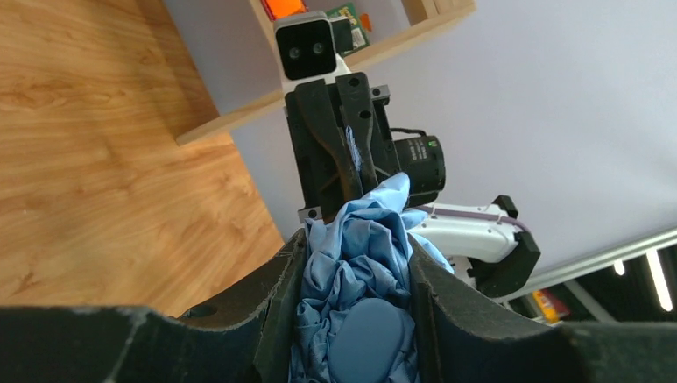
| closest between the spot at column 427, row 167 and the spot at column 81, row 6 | the spot at column 427, row 167 |
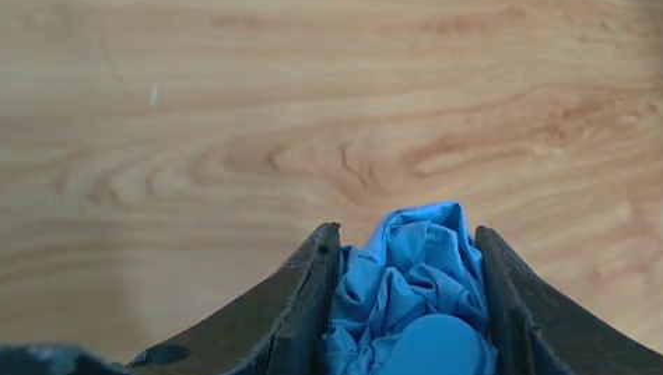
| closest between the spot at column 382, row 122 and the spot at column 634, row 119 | the spot at column 382, row 122 |
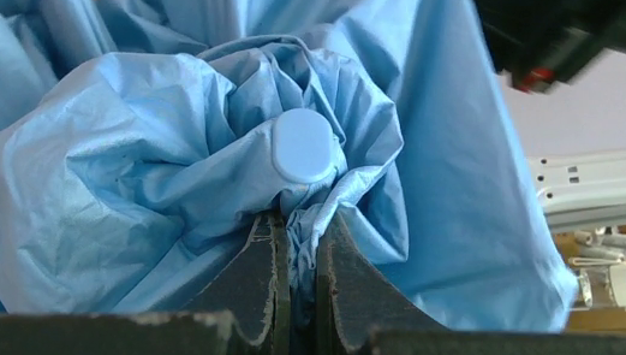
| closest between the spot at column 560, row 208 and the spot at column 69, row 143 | the spot at column 69, row 143 |
